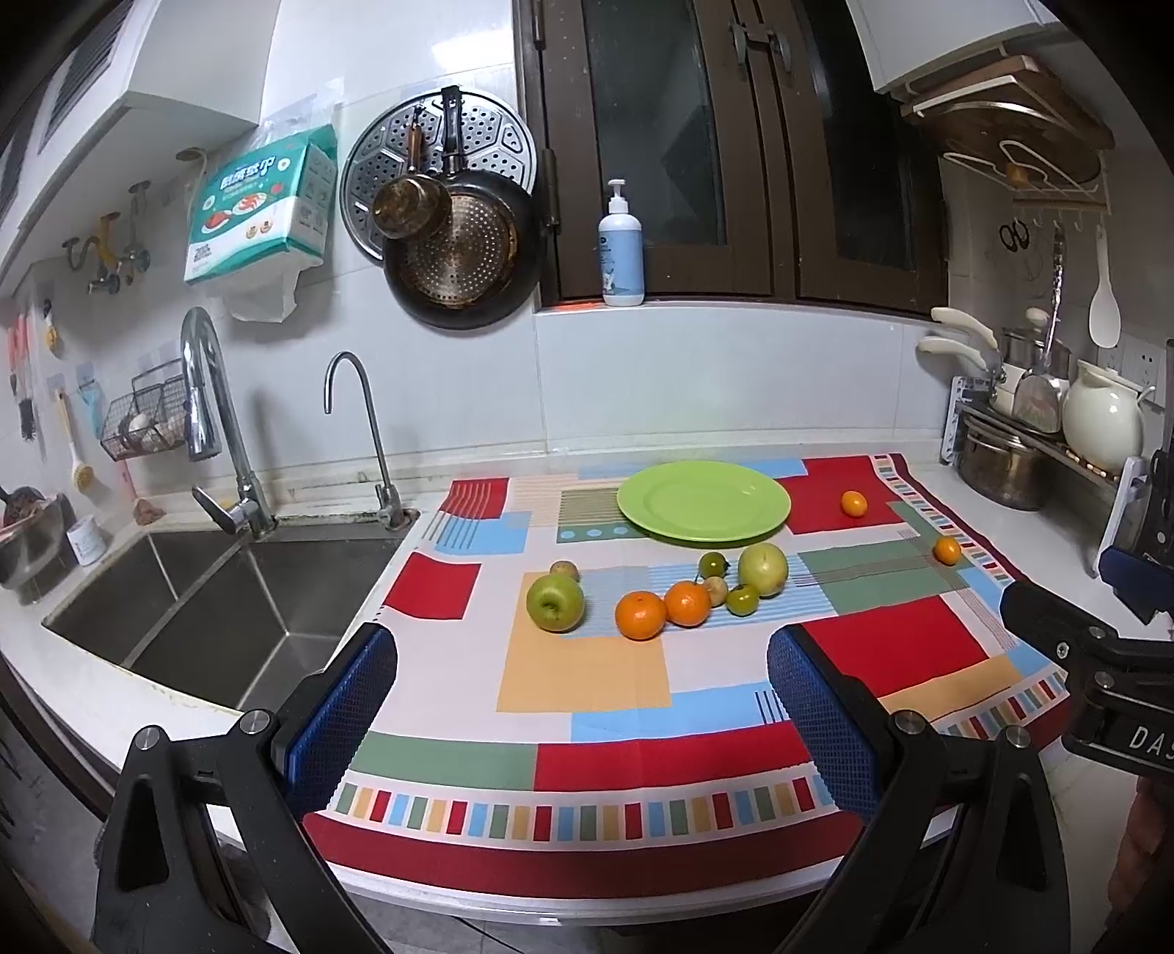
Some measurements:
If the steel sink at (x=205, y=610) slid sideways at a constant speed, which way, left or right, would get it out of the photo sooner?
left
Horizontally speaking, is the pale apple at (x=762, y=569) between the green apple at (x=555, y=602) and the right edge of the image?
yes
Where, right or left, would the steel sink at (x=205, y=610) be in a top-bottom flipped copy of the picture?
left
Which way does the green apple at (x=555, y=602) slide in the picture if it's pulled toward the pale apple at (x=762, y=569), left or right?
right
